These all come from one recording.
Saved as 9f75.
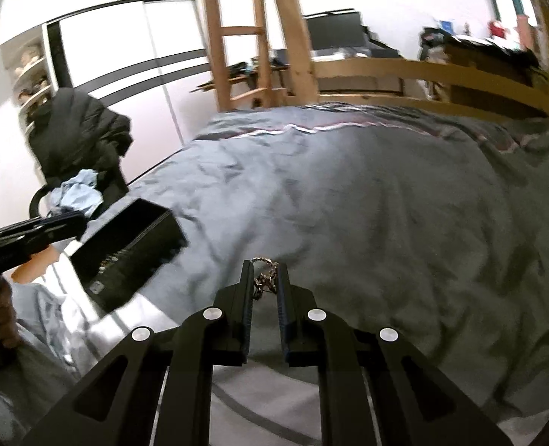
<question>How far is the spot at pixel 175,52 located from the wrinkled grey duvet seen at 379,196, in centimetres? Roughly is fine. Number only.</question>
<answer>262</answer>
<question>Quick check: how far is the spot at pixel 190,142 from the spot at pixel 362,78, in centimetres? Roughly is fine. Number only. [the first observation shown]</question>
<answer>170</answer>
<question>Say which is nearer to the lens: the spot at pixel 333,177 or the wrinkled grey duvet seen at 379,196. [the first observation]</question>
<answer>wrinkled grey duvet seen at 379,196</answer>
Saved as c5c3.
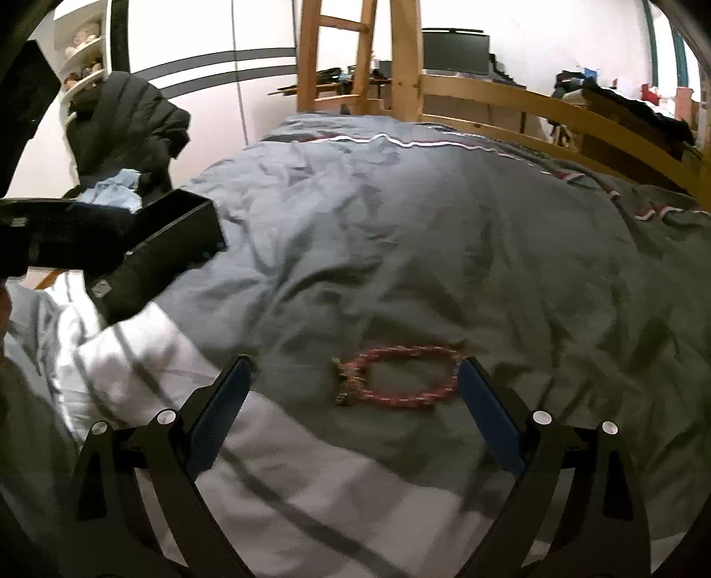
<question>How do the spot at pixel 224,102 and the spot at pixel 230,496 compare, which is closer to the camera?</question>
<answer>spot at pixel 230,496</answer>
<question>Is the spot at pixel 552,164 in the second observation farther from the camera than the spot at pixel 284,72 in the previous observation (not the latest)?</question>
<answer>No.</answer>
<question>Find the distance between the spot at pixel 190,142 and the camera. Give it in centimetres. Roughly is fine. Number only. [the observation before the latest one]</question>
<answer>71</answer>
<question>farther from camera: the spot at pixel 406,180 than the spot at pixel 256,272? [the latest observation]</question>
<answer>Yes.</answer>
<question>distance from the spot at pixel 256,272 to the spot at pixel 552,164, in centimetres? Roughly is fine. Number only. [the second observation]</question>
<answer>55</answer>
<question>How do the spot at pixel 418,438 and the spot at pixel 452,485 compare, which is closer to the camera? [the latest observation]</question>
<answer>spot at pixel 452,485</answer>
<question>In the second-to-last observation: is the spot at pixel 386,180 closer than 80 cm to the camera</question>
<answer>Yes.</answer>
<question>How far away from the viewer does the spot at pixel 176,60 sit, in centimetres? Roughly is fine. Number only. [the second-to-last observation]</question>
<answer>188</answer>
